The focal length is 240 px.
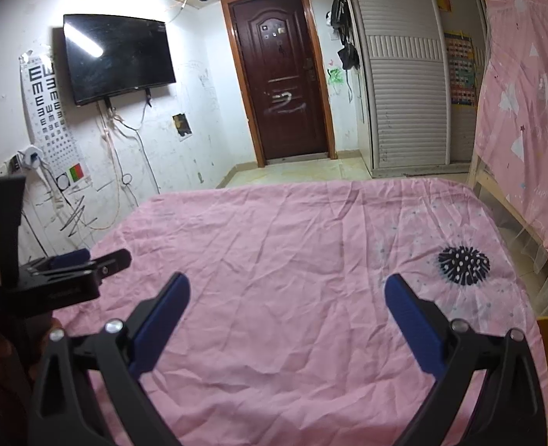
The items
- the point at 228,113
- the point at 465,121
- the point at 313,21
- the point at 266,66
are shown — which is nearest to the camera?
the point at 465,121

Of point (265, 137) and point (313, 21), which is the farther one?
point (265, 137)

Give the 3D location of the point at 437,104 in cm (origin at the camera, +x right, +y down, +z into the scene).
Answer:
(135.7, -97.8, 146.4)

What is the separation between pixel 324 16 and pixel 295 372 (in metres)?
2.666

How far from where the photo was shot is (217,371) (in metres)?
0.143

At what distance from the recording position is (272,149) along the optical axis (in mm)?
2682

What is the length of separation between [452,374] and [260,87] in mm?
2739

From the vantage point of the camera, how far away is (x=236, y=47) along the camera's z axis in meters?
2.006

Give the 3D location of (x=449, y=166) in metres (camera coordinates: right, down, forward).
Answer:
(1.614, -0.511, 1.721)

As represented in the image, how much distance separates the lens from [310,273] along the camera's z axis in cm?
20.9

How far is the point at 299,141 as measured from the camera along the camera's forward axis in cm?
259.0

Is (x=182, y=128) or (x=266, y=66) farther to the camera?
(x=266, y=66)

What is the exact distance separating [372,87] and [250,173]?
63.09 inches

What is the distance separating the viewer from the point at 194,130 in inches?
77.29

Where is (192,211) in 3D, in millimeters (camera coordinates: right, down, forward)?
(-131, -18, 365)

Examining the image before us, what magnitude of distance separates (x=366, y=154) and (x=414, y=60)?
40.15 inches

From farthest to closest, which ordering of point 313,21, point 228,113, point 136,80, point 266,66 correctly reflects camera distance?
point 228,113 → point 266,66 → point 313,21 → point 136,80

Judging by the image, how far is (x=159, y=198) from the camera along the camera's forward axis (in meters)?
0.443

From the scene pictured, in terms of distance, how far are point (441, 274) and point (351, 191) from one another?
0.163 meters

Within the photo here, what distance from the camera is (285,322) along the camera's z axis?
0.561 ft

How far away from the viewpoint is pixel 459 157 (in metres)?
1.685

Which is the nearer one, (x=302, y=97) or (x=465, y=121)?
(x=465, y=121)

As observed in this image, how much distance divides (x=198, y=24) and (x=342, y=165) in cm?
224.2
